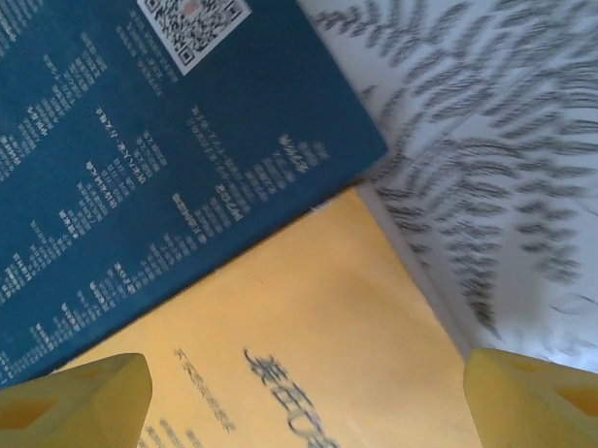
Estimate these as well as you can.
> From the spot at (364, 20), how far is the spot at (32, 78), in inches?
4.1 inches
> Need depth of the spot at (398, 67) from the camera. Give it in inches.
3.8 inches
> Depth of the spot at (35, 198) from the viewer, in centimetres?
12.9 centimetres
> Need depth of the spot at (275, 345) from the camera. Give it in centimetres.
11.2 centimetres
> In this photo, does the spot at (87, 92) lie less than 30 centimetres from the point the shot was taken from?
yes
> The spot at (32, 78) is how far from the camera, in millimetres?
120 millimetres
